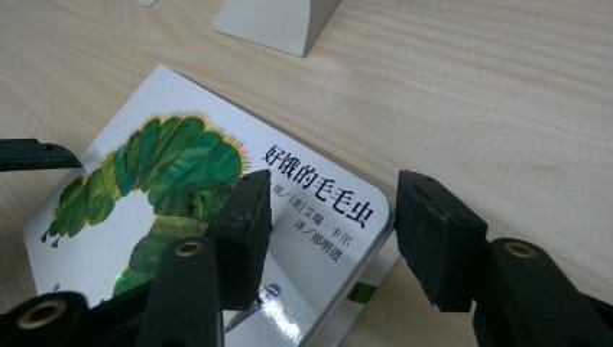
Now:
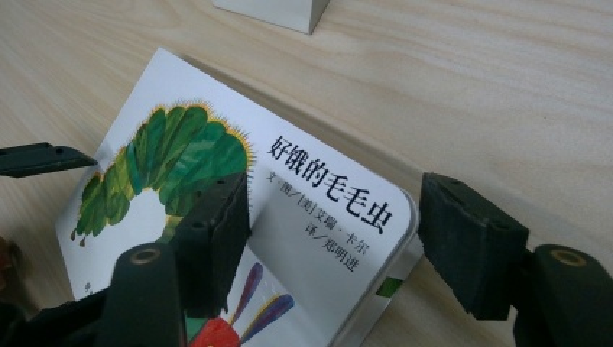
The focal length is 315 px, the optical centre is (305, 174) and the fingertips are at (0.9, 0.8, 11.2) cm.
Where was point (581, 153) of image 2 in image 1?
[529, 156]
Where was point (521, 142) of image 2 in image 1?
[481, 148]
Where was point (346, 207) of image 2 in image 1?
[332, 205]
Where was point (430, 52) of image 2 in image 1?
[406, 75]
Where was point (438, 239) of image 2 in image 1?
[410, 234]
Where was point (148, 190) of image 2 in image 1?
[136, 191]
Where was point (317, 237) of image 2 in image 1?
[305, 232]
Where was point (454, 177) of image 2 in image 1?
[427, 174]
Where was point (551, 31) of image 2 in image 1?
[502, 63]
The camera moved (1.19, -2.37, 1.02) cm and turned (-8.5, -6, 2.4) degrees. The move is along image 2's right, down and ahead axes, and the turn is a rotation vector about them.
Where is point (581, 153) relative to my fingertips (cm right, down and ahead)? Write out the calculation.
Same point in image 1: (529, 156)
Lens distortion: small
Without the rotation = (529, 156) rotated by (8.5, 6, -2.4) degrees = (587, 93)
Shift in y = 93 - 153 = -60 px
Pixels from centre = 93 - 174 = -81 px
Depth = (focal length * move down - pixels from centre * move ahead) / shift = (315 * (-2.37) - (-81) * 1.02) / (-60) = (-746.55 - (-82.62)) / (-60) = -663.93 / (-60) = 11.1 cm
Right of the camera ≈ 9.9 cm
Down from the camera ≈ -0.7 cm
From the fingertips = (right, down, depth) - fingertips = (9.9, -0.7, 11.1) - (0.9, 0.8, 11.2) = (9.0, -1.5, -0.1) cm
Between the fingers? no
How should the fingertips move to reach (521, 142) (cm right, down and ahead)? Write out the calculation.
Same point in image 1: (481, 148)
Lens distortion: small
Without the rotation = (481, 148) rotated by (8.5, 6, -2.4) degrees = (530, 88)
Shift in y = 88 - 142 = -54 px
Pixels from centre = 88 - 174 = -86 px
Depth = (focal length * move down - pixels from centre * move ahead) / shift = (315 * (-2.37) - (-86) * 1.02) / (-54) = (-746.55 - (-87.72)) / (-54) = -658.83 / (-54) = 12.2 cm
Right of the camera = (x - centre x) * depth / focal length = (521 - 305) * 12.2 / 315 = 8.4 cm
Down from the camera = (y - centre y) * depth / focal length = (142 - 174) * 12.2 / 315 = -1.2 cm
From the fingertips = (right, down, depth) - fingertips = (8.4, -1.2, 12.2) - (0.9, 0.8, 11.2) = (7.5, -2.0, 1.0) cm
Between the fingers? no
